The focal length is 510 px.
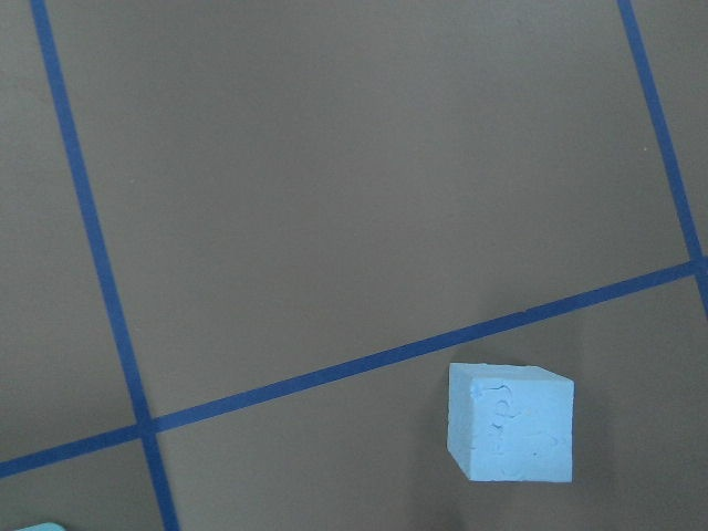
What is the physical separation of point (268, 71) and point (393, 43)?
0.090m

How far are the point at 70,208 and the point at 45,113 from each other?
0.220 ft

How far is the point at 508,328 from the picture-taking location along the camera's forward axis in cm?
36.1

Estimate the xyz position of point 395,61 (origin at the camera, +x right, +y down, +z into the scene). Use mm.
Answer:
(29, -145, 360)

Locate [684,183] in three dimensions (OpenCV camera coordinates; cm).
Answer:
(23.8, -6.1, 36.9)

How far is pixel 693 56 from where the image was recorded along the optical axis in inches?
14.64

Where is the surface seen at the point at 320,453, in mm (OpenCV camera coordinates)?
(-23, 127, 353)

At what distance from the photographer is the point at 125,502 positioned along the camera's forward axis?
1.134ft

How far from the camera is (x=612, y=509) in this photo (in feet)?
1.189

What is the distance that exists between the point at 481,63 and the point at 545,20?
0.187 ft

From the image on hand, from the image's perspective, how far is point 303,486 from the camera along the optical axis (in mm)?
352

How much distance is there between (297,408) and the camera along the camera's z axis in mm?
353

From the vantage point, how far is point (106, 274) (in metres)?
0.348

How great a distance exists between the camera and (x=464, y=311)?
0.360 meters

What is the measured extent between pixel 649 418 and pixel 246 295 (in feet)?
0.980

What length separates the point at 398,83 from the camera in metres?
0.360

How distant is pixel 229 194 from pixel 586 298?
0.261 m

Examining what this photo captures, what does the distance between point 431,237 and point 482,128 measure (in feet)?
0.279
